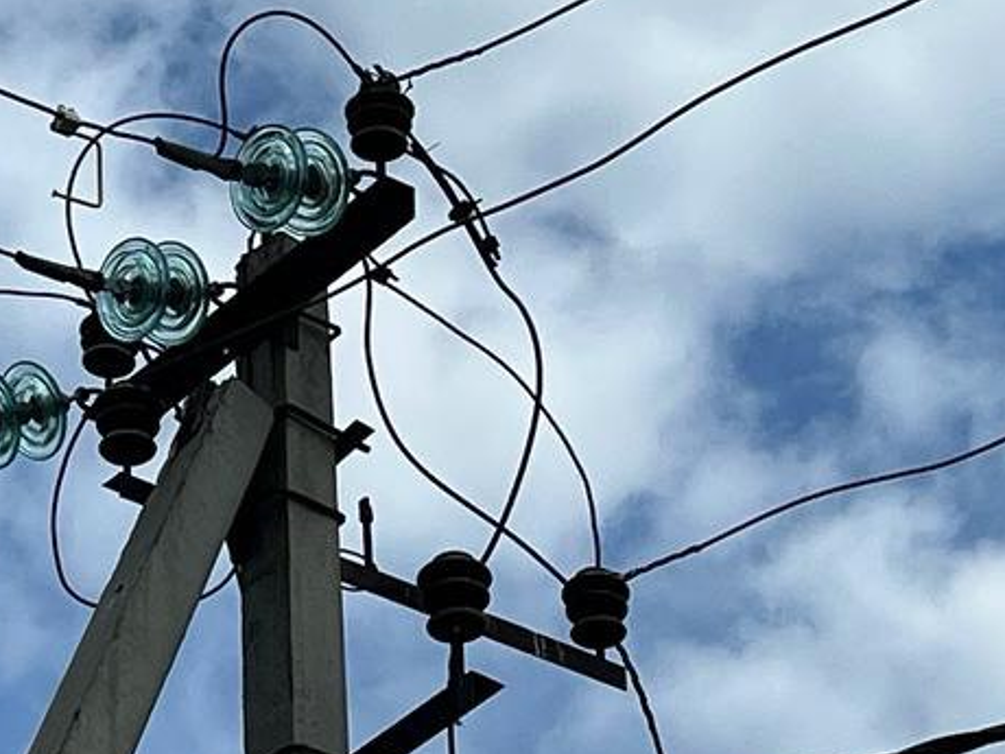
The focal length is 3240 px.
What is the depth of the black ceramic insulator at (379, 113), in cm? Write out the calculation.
Edge pixels: (381, 69), (380, 168)
Real size ≈ 29.7 cm
Size in the image = sqrt((381 - 380)^2 + (168 - 69)^2) = 99 px
Depth = focal length * real size / size in the image = 3240 * 29.7 / 99 = 972.0 cm
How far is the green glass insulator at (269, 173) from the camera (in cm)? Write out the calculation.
Edge pixels: (278, 125), (260, 233)
Real size ≈ 32.4 cm
Size in the image = sqrt((278 - 260)^2 + (233 - 125)^2) = 109 px
Depth = focal length * real size / size in the image = 3240 * 32.4 / 109 = 963.1 cm
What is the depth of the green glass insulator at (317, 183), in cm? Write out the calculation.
Edge pixels: (317, 130), (306, 238)
Real size ≈ 32.0 cm
Size in the image = sqrt((317 - 306)^2 + (238 - 130)^2) = 109 px
Depth = focal length * real size / size in the image = 3240 * 32.0 / 109 = 951.2 cm
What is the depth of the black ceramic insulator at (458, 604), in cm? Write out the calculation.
Edge pixels: (454, 550), (454, 646)
Real size ≈ 28.0 cm
Size in the image = 646 - 550 = 96 px
Depth = focal length * real size / size in the image = 3240 * 28.0 / 96 = 945.0 cm
